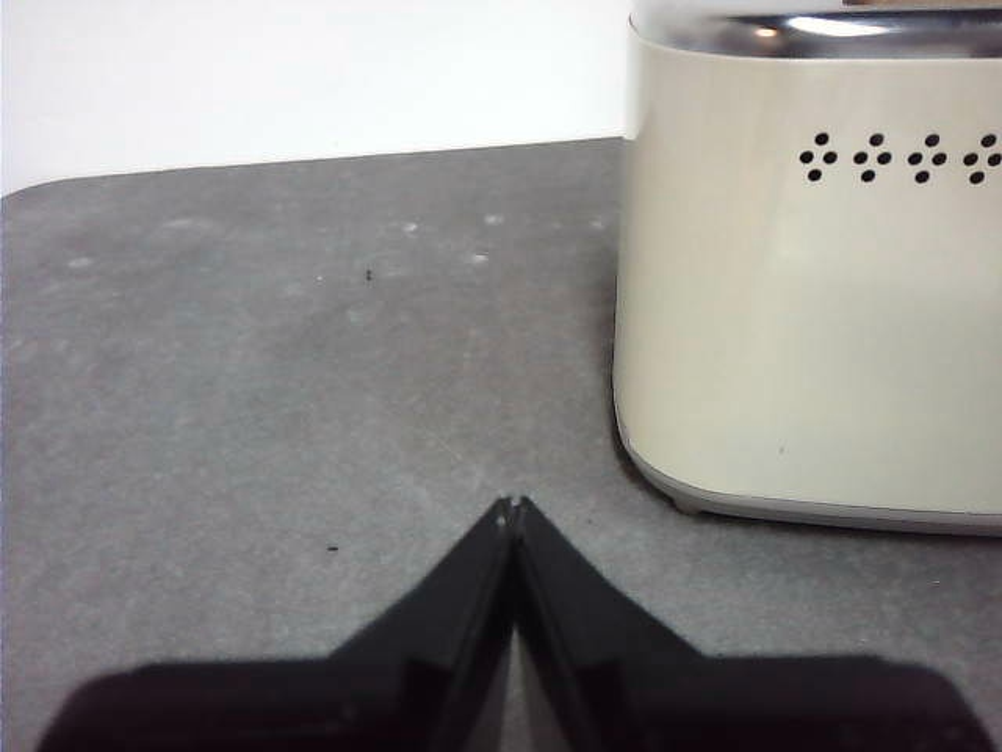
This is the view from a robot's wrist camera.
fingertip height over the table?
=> 11.2 cm
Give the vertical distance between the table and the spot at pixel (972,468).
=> 4.5 cm
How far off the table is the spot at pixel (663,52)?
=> 17.0 cm
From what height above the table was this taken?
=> 20.9 cm
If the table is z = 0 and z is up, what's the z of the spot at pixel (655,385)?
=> 6.1 cm
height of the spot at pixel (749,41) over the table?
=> 17.5 cm
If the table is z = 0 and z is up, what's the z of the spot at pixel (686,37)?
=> 17.4 cm
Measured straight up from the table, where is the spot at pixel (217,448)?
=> 0.0 cm
